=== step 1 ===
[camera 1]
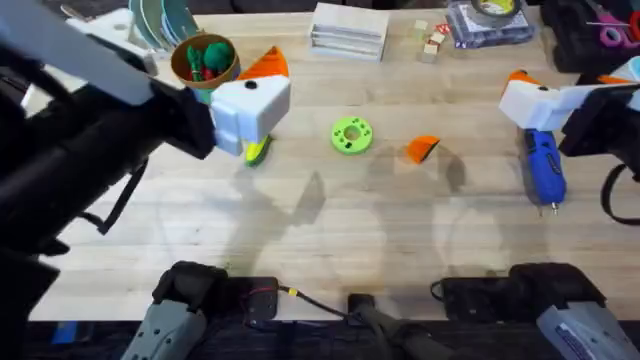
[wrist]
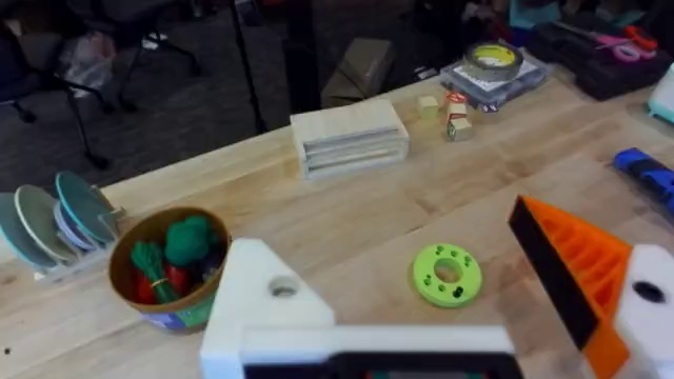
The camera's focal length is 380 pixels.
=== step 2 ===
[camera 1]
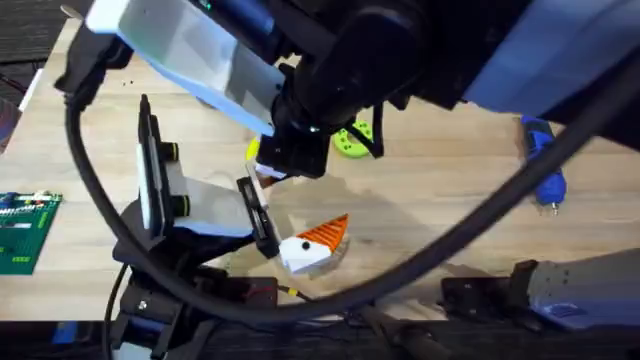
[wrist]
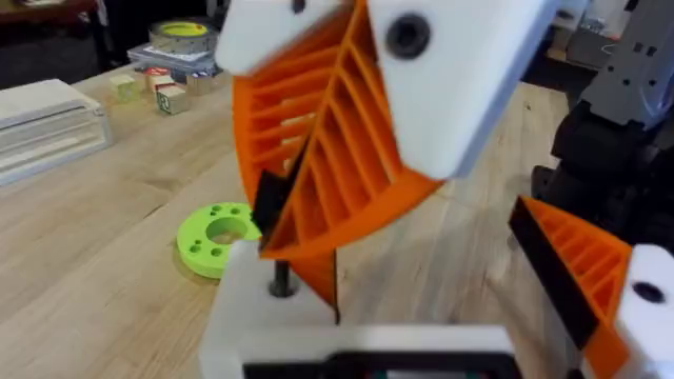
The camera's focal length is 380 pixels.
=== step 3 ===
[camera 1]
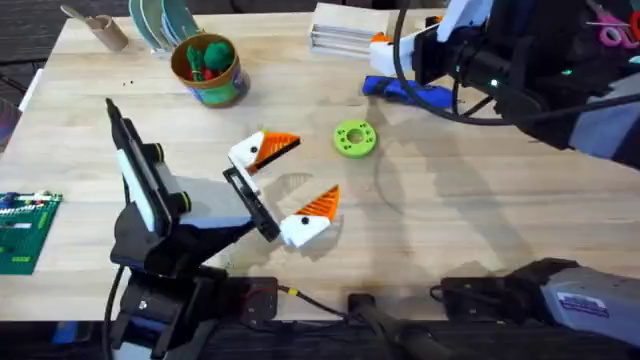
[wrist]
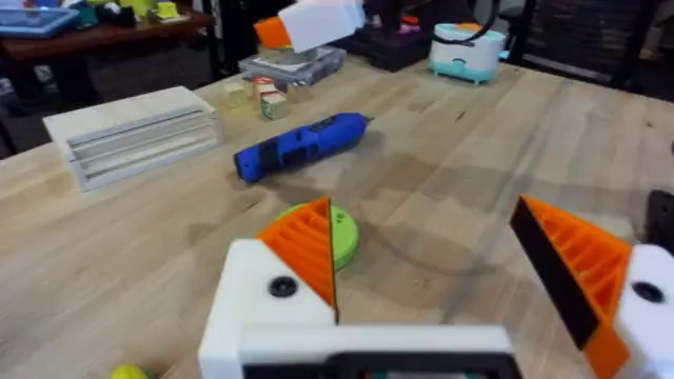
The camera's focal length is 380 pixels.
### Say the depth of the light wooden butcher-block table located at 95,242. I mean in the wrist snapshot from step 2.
14.1 inches.

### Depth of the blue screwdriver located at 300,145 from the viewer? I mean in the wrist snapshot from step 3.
19.6 inches.

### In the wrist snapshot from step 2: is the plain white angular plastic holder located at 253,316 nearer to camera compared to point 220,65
Yes.

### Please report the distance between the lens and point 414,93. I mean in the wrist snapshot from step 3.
28.7 inches.

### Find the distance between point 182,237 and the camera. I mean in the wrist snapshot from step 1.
17.9 inches.

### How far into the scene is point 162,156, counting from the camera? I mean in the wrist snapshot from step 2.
18.9 inches.

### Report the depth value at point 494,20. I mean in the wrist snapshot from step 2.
3.6 inches.

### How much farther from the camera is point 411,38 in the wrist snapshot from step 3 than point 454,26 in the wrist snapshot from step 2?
27.8 inches.

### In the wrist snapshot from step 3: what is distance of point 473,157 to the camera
21.8 inches.

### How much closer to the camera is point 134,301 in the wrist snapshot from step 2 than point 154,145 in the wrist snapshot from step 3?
7.5 inches.

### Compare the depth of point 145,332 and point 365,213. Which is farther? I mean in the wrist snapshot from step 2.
Point 145,332.

